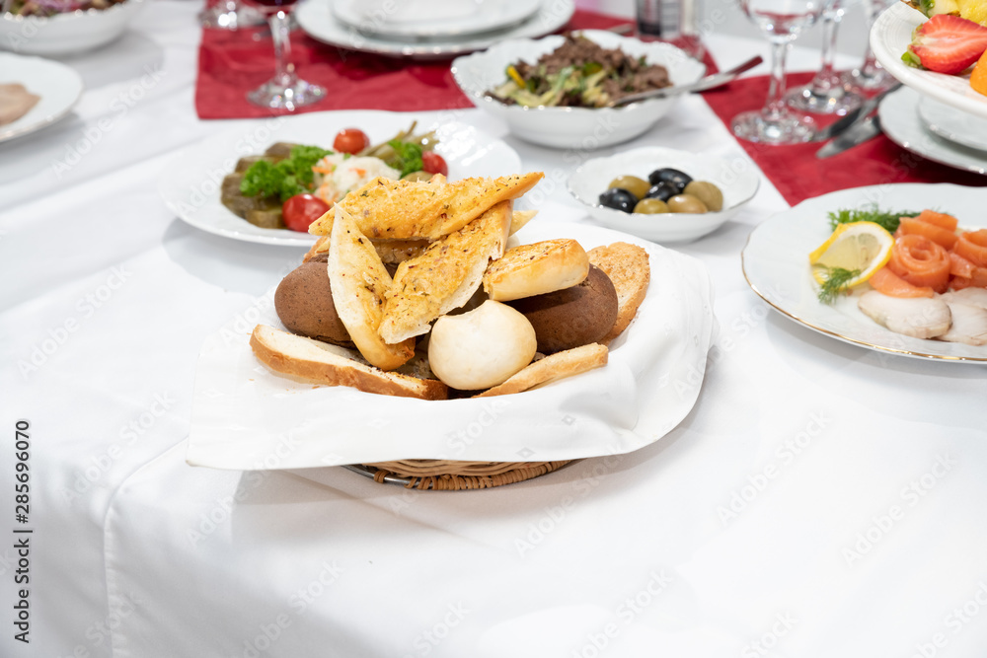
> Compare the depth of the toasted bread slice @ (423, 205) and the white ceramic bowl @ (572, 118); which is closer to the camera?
toasted bread slice
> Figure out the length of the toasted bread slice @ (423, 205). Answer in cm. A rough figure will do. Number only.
13
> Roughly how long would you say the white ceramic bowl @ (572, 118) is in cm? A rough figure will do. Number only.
19
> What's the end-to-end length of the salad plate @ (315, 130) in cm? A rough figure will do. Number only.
26
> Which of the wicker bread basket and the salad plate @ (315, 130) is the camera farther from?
salad plate
